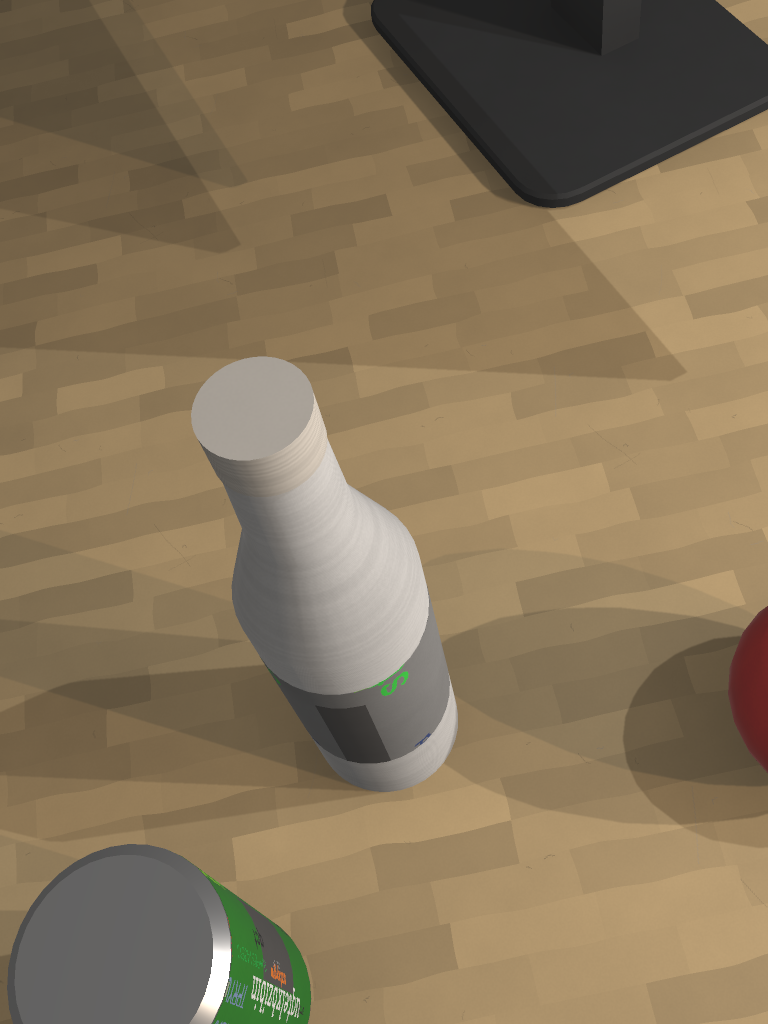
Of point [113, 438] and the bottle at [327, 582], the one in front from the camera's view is the bottle at [327, 582].
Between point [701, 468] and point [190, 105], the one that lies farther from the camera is point [190, 105].
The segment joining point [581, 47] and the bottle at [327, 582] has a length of 45.4 cm.
